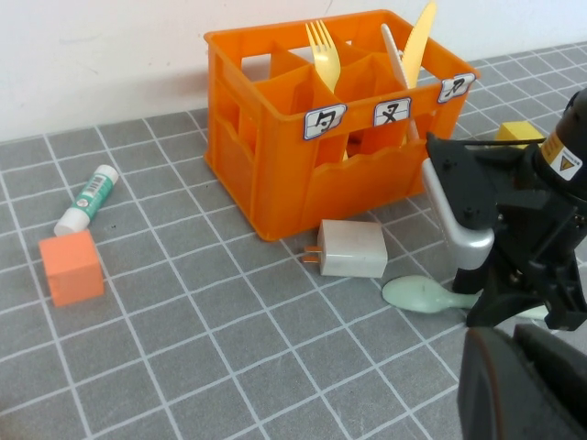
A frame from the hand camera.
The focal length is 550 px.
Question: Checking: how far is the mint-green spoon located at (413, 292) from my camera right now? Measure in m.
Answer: 0.467 m

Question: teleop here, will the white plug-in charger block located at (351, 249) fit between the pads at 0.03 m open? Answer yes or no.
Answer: no

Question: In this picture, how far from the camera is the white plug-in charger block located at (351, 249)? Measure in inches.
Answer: 18.3 in

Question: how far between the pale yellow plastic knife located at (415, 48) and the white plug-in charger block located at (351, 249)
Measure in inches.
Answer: 7.5 in

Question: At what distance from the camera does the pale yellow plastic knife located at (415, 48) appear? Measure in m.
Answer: 0.495 m

